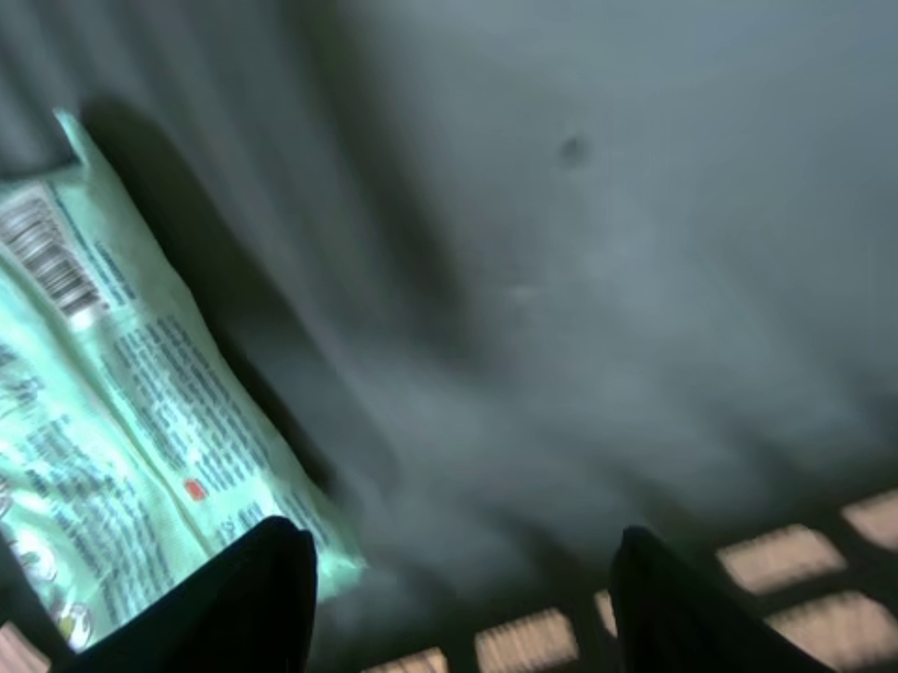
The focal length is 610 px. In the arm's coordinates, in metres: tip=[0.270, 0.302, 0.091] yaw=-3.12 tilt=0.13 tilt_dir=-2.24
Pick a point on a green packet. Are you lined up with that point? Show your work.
Green packet: pixel (47, 380)
Spot straight below the gripper: (432, 372)
Offset right in the picture: about -0.086 m
Offset up in the picture: about 0.009 m
Picture right, in the arm's axes = (cos(yaw), sin(yaw)) = (cos(-3.12), sin(-3.12)) = (-1.000, -0.022)
Picture up, in the arm's axes = (-sin(yaw), cos(yaw)) = (0.022, -1.000)
Move = offset right * picture right + offset up * picture up = -0.086 * (-1.000, -0.022) + 0.009 * (0.022, -1.000) = (0.086, -0.007) m
New position = tip + move = (0.270, 0.302) + (0.086, -0.007) = (0.356, 0.295) m
Length of the move = sqrt(0.086^2 + (-0.007)^2) = 0.086 m
Lined up (within 0.02 m)? 0.086 >= 0.02, so no
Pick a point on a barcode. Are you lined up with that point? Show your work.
Barcode: pixel (21, 225)
Spot straight below the gripper: (432, 372)
Offset right in the picture: about -0.086 m
Offset up in the picture: about 0.043 m
Picture right, in the arm's axes = (cos(yaw), sin(yaw)) = (cos(-3.12), sin(-3.12)) = (-1.000, -0.022)
Picture up, in the arm's axes = (-sin(yaw), cos(yaw)) = (0.022, -1.000)
Move = offset right * picture right + offset up * picture up = -0.086 * (-1.000, -0.022) + 0.043 * (0.022, -1.000) = (0.087, -0.041) m
New position = tip + move = (0.270, 0.302) + (0.087, -0.041) = (0.357, 0.261) m
Length of the move = sqrt(0.087^2 + (-0.041)^2) = 0.096 m
Lined up (within 0.02 m)? 0.096 >= 0.02, so no
